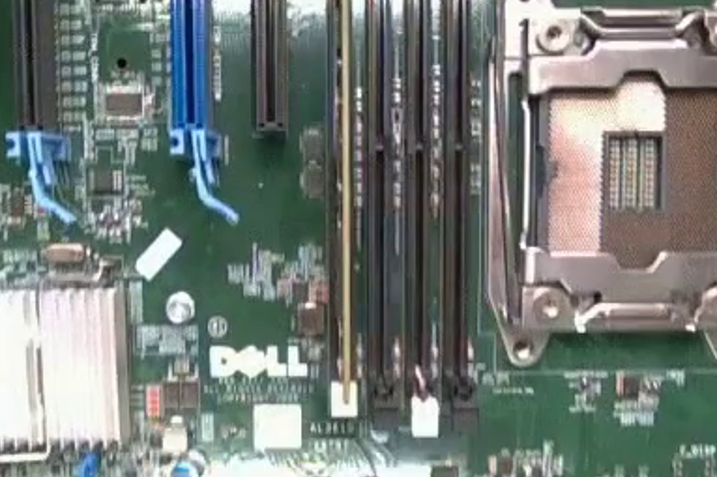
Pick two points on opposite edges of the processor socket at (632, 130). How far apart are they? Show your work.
Real size ≈ 8.3 cm
Endpoints: (631, 329), (633, 9)
Apparent size = √((633 - 631)² + (329 - 9)²) = 320 px
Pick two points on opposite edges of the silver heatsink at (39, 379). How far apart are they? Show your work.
Real size ≈ 4.2 cm
Endpoints: (36, 290), (42, 446)
Apparent size = √((42 - 36)² + (446 - 290)²) = 156 px
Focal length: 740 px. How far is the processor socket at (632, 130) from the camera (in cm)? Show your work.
Distance = focal length · real size / apparent size = 740 · 8.3 / 320 = 19.2 cm
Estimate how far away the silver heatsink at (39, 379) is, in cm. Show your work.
Distance = focal length · real size / apparent size = 740 · 4.2 / 156 = 19.9 cm
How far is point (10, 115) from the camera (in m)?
0.196
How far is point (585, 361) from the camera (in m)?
0.200
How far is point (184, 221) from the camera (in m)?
0.198
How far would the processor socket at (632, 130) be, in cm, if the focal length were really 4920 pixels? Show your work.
Distance = focal length · real size / apparent size = 4920 · 8.3 / 320 = 127.6 cm
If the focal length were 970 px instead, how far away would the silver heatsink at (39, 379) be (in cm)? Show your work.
Distance = focal length · real size / apparent size = 970 · 4.2 / 156 = 26.1 cm
